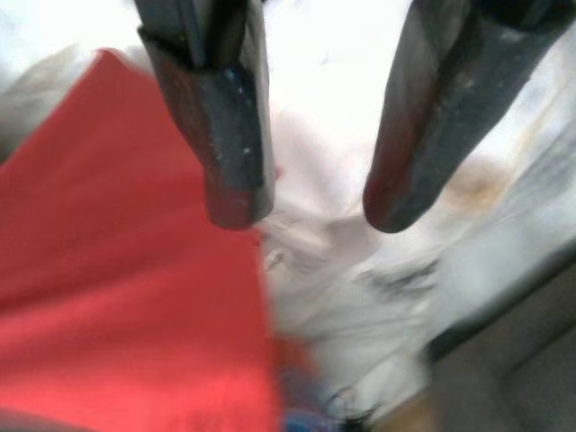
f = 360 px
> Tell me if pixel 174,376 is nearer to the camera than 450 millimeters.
yes
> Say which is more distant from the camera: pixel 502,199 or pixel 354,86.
pixel 502,199
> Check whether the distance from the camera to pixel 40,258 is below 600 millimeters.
yes
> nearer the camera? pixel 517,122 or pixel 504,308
pixel 517,122
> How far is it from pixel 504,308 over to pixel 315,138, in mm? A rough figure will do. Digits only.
640
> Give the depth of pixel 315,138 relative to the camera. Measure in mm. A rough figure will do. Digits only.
744
